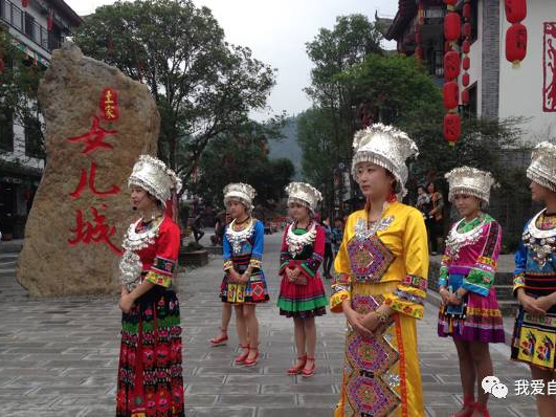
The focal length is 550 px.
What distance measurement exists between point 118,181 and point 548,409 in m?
8.22

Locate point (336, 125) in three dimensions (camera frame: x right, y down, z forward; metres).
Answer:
(3.14, -4.46, 29.60)

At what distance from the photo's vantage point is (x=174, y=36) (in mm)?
19992

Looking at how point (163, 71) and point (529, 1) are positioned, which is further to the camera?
point (163, 71)

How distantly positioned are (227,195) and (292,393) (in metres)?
2.14

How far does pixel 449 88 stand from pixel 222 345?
371 inches

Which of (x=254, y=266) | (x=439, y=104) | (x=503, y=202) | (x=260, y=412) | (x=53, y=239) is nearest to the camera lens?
(x=260, y=412)

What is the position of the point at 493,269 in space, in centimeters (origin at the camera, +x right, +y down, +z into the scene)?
(163, 46, 415)

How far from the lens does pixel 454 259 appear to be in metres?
4.39

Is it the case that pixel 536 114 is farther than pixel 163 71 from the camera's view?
No

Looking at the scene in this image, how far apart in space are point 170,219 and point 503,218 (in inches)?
575

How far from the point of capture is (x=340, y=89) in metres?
27.1

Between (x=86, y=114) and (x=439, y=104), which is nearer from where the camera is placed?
(x=86, y=114)

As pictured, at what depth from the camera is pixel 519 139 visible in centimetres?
1621

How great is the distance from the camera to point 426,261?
2.96 meters

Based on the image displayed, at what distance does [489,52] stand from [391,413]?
1658 centimetres

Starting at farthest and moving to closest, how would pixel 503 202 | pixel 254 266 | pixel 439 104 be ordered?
pixel 439 104, pixel 503 202, pixel 254 266

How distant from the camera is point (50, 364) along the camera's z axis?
5785mm

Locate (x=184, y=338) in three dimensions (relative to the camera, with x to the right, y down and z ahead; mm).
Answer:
(-1181, 1654, 7056)

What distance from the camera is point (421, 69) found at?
23.4 m

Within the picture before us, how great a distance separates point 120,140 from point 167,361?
7060 millimetres

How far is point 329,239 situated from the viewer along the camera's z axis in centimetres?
1416

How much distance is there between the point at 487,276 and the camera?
4.13m
